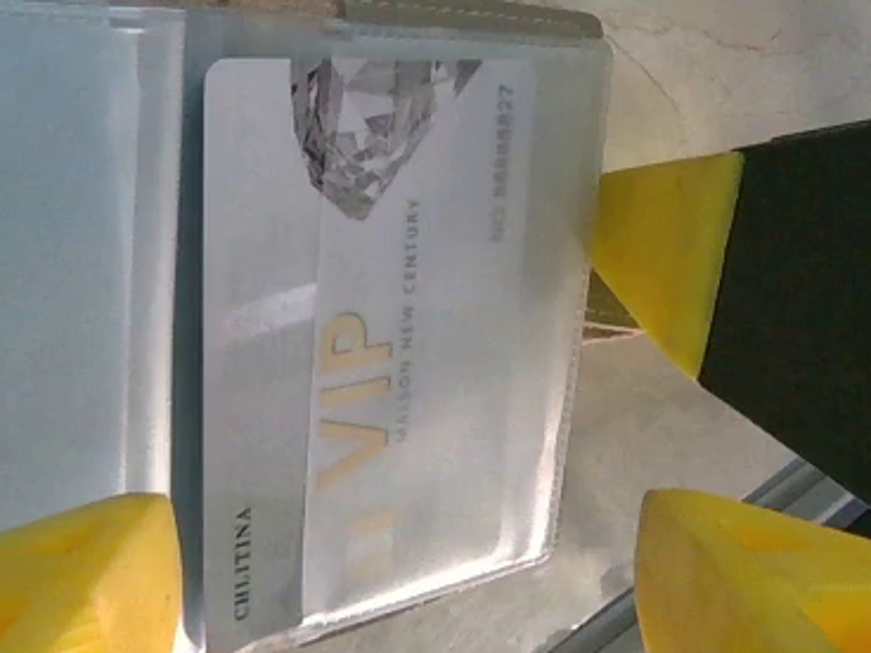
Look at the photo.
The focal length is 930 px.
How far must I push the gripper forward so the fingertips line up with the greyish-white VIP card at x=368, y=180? 51 mm.
